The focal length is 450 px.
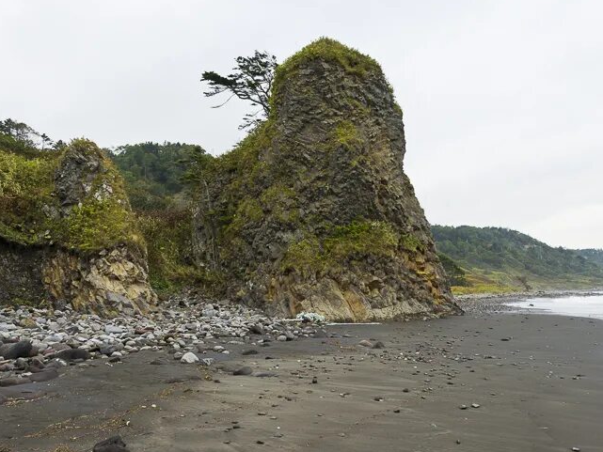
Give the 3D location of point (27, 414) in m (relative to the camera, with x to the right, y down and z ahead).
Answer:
(-2.90, 2.00, 4.83)

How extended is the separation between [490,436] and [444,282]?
62.2 feet

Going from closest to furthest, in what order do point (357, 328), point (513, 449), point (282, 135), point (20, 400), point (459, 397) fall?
point (513, 449) → point (20, 400) → point (459, 397) → point (357, 328) → point (282, 135)

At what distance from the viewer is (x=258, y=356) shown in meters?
9.56

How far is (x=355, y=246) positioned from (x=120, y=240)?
9607mm

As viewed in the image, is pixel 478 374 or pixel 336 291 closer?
pixel 478 374

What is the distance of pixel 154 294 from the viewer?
17461mm

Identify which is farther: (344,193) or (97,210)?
(344,193)

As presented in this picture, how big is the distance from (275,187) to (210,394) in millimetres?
16739

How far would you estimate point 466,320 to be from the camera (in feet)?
63.8

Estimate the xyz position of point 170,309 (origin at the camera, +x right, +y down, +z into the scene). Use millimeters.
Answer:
(-5130, 3282, 17867)

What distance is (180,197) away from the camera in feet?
118

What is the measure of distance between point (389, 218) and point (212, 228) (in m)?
9.60

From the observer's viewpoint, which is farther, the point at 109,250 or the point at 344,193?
the point at 344,193

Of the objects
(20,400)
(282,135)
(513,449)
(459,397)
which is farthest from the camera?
(282,135)

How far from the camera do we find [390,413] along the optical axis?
5482mm

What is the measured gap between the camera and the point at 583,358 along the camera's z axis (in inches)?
394

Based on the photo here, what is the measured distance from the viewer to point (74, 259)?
16.1m

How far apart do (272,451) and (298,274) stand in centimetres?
1527

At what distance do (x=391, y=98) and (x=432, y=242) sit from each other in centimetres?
851

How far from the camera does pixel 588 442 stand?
4582mm

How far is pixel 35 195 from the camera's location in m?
17.8

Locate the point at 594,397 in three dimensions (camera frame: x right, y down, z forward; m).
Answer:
(4.20, 2.46, 6.51)
